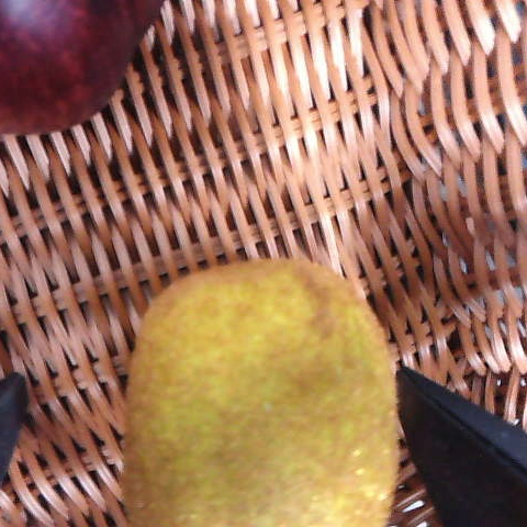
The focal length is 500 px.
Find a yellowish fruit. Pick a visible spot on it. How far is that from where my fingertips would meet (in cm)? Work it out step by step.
Where the fingertips would meet: at (216, 383), depth ≈ 12.3 cm
Yellowish fruit: at (259, 394), depth ≈ 8.9 cm
Ahead = object depth - fingertip depth = 8.9 - 12.3 = -3.4 cm
Right of the fingertips ≈ 0.7 cm
Down from the fingertips ≈ -0.6 cm
Total distance = √(ahead² + right² + down²) = √((-3.4)² + 0.7² + (-0.6)²) = 3.5 cm
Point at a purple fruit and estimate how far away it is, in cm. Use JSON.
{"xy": [6, 56], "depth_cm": 8.1}
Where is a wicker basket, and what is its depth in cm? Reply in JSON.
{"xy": [238, 164], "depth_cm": 13.2}
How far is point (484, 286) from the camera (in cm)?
12.7
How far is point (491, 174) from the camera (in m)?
0.11
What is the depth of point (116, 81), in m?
0.10
